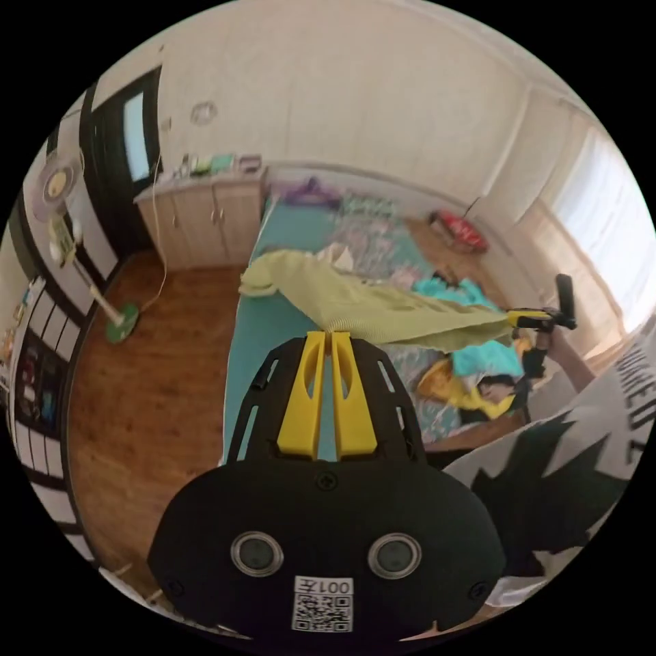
| the spot at [302, 491] distance from viewpoint | 0.043 m |
| viewer distance to the spot at [290, 486] | 0.045 m |
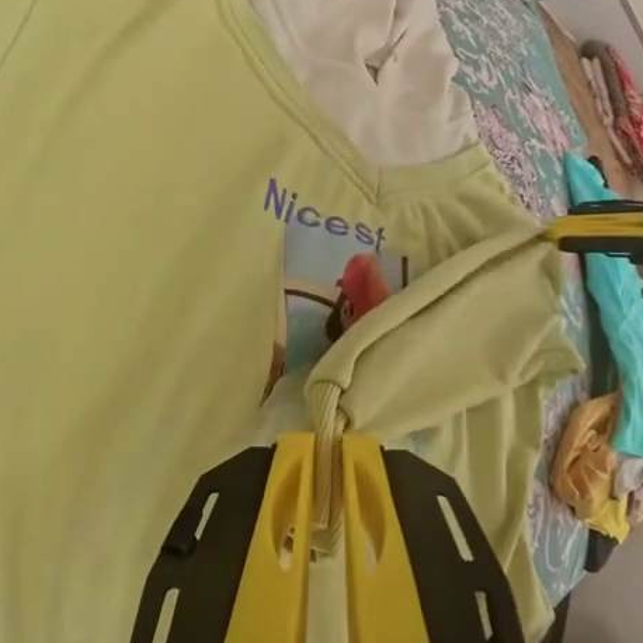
| the spot at [41, 544] distance from viewpoint | 0.128 m |
| viewer distance to the spot at [587, 329] | 0.644 m |
